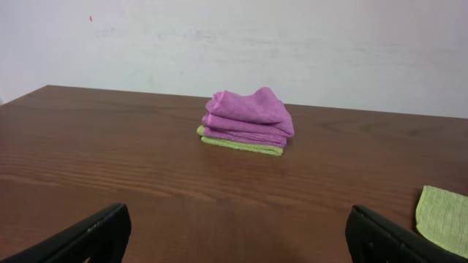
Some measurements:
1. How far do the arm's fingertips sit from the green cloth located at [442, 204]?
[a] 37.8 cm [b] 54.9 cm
a
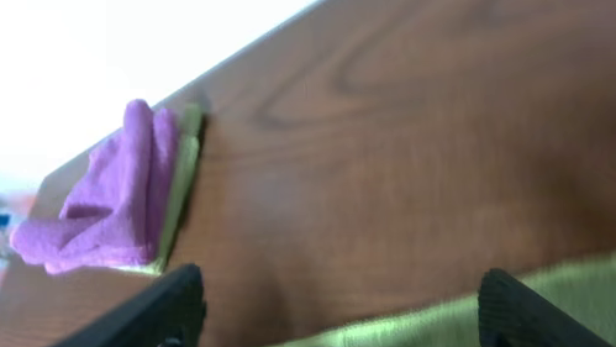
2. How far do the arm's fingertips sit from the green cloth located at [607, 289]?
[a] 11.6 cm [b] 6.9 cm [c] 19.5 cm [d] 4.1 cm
a
